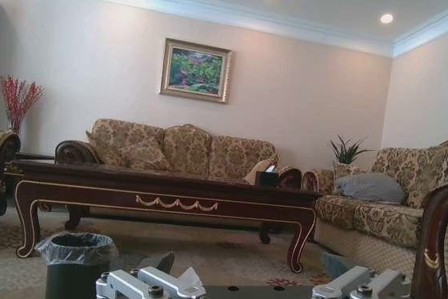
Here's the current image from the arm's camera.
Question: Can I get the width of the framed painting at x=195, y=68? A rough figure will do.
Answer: Maybe 78 cm.

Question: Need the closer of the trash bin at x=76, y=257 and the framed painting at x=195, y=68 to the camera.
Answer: Closer: the trash bin

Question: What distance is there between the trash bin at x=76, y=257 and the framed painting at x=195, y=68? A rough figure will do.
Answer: About 312 cm, straight-line.

